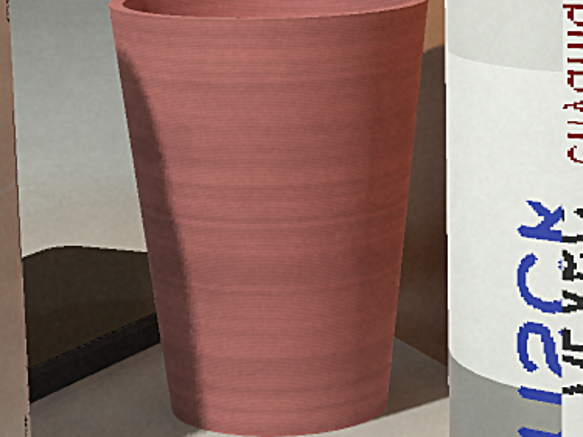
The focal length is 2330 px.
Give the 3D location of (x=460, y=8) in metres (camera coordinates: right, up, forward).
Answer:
(0.025, 0.031, 0.347)

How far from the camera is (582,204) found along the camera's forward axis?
0.334 m

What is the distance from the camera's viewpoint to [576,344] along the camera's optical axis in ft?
1.112

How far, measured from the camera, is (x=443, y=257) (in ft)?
1.843

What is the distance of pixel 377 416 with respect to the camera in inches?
20.72

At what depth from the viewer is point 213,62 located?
489 millimetres

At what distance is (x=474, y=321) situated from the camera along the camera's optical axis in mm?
353

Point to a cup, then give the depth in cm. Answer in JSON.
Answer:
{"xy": [274, 192], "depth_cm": 49.6}

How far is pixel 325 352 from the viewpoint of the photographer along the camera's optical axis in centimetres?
50.9

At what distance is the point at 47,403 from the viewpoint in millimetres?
544
